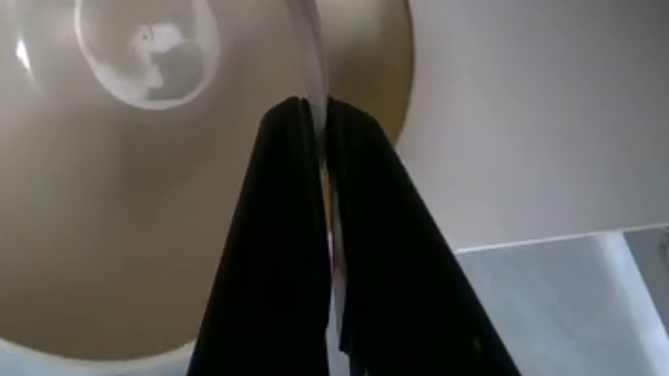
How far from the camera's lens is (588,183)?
0.21 meters

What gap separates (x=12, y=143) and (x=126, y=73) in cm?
4.5

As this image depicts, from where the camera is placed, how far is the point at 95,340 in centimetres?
16.9

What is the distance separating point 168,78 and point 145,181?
0.03 meters

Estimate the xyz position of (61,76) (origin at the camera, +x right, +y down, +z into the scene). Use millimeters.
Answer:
(-92, -37, 198)

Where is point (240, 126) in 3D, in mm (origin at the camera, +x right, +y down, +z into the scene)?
(-28, -18, 179)

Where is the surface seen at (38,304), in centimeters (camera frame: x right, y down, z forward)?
(-8.7, 3.4, 17.7)

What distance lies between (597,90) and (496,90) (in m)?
0.03

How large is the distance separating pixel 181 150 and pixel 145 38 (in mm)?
38

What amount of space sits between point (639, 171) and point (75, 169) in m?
0.18

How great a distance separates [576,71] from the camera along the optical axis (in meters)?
0.21

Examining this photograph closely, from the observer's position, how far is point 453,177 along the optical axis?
22.1cm

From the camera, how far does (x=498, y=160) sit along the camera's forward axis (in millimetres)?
218

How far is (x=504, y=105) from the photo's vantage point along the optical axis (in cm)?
21.8

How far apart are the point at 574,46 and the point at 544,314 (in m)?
0.42

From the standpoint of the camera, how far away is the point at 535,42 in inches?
8.57

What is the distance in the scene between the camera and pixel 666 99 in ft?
0.69

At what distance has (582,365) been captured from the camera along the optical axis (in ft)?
1.94
